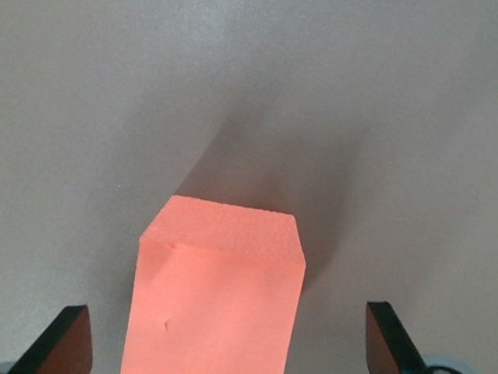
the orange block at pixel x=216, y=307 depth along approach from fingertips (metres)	0.006
